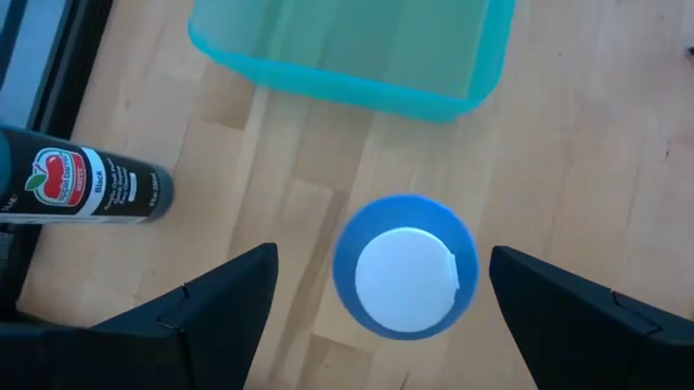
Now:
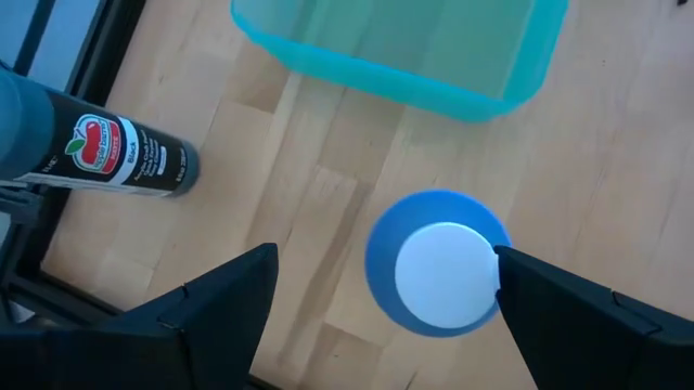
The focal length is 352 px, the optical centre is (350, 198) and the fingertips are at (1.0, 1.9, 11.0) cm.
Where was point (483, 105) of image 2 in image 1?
[448, 106]
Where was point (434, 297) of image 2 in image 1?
[395, 303]
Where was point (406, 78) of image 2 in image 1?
[368, 86]
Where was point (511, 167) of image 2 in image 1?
[480, 163]
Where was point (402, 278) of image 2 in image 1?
[365, 285]
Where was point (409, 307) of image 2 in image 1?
[372, 315]
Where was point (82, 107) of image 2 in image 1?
[43, 141]
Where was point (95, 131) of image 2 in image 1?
[57, 164]
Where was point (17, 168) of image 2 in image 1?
out of view
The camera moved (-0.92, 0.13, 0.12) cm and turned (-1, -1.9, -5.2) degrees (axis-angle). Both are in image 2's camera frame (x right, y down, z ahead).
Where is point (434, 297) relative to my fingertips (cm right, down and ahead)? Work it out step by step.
Same point in image 1: (395, 303)
Lens distortion: small
With the camera's turn undone = (395, 303) rotated by (1, 1.9, 5.2) degrees = (397, 301)
Parallax in x = 397 − 434 = -37 px
Pixels from centre = 397 − 350 = 47 px
Depth = (focal length × move right − pixels from centre × move ahead) / parallax = (352 × (-0.92) − 47 × 0.12) / (-37) = (-323.84 − 5.64) / (-37) = -329.48 / (-37) = 8.9 cm
Right of the camera = (x − centre x) × depth / focal length = (434 − 350) × 8.9 / 352 = 2.1 cm
Down from the camera = (y − centre y) × depth / focal length = (297 − 198) × 8.9 / 352 = 2.5 cm
From the fingertips = (right, down, depth) − fingertips = (2.1, 2.5, 8.9) − (1.0, 1.9, 11.0) = (1.1, 0.6, -2.1) cm
Is that point where the fingertips would close? yes
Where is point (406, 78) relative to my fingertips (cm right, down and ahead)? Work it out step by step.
Same point in image 1: (368, 86)
Lens distortion: small
With the camera's turn undone = (368, 86) rotated by (1, 1.9, 5.2) degrees = (390, 82)
Parallax in x = 390 − 406 = -16 px
Pixels from centre = 390 − 350 = 40 px
Depth = (focal length × move right − pixels from centre × move ahead) / parallax = (352 × (-0.92) − 40 × 0.12) / (-16) = (-323.84 − 4.8) / (-16) = -328.64 / (-16) = 20.5 cm
Right of the camera = (x − centre x) × depth / focal length = (406 − 350) × 20.5 / 352 = 3.3 cm
Down from the camera = (y − centre y) × depth / focal length = (78 − 198) × 20.5 / 352 = -7.0 cm
From the fingertips = (right, down, depth) − fingertips = (3.3, -7.0, 20.5) − (1.0, 1.9, 11.0) = (2.3, -8.9, 9.5) cm
Is that point where the fingertips would close? no
